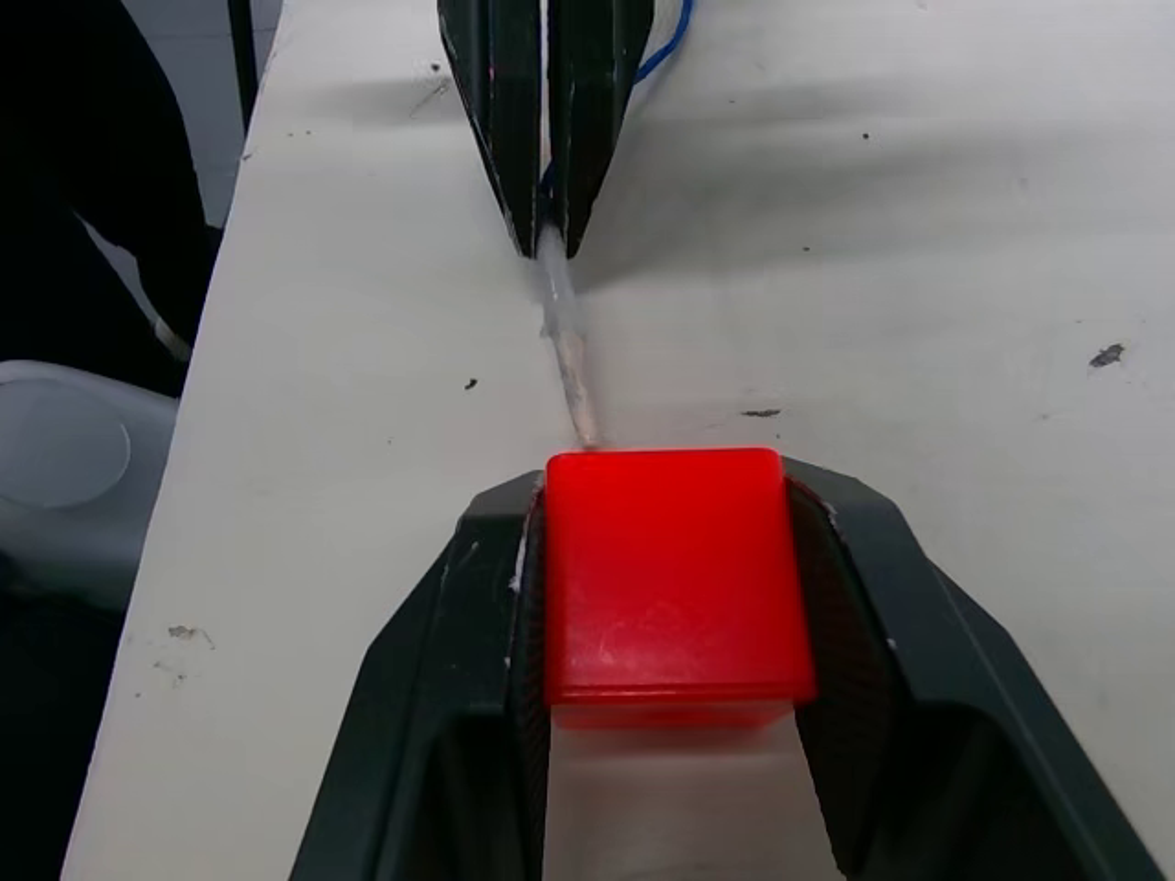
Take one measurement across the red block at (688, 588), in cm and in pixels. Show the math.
Physical size ≈ 2.7 cm
Endpoints: (548, 588), (797, 588)
Size in the image = 797 − 548 = 249 px
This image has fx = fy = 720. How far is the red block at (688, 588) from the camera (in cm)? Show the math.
Depth = focal length × physical size ÷ size in the image = 720 × 2.7 ÷ 249 = 7.8 cm
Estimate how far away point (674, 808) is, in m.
0.091
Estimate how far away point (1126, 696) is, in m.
0.096
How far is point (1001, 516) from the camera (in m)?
0.110
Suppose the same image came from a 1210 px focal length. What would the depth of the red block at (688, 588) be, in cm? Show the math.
Depth = focal length × physical size ÷ size in the image = 1210 × 2.7 ÷ 249 = 13.1 cm
